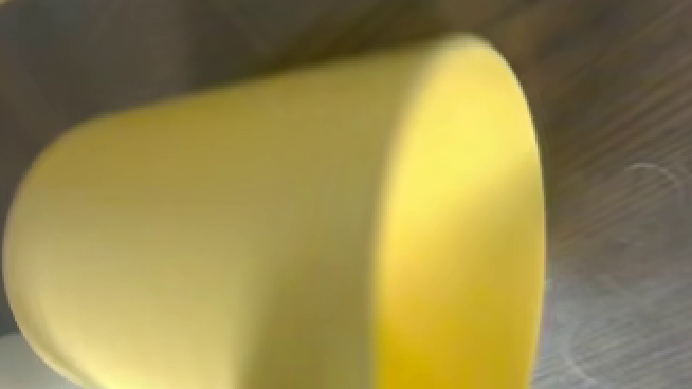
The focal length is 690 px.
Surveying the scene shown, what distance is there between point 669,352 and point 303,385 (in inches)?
3.66

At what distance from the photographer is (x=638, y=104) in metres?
0.128

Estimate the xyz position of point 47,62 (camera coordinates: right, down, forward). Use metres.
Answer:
(-0.074, -0.033, 0.182)

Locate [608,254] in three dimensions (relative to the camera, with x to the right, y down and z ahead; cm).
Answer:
(5.6, 1.3, 14.2)

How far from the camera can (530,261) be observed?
0.453ft

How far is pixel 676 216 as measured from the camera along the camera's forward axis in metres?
0.133

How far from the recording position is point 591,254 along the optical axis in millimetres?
143

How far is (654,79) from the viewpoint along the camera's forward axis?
4.93 inches

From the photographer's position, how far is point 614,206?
13.7 cm

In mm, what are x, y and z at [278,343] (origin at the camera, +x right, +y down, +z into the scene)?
(-9, 21, 96)

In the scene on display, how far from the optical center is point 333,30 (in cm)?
14.8

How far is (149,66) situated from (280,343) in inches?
3.84

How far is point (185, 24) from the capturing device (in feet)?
0.531

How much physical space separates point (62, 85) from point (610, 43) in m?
0.134

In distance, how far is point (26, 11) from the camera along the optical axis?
17.9 centimetres
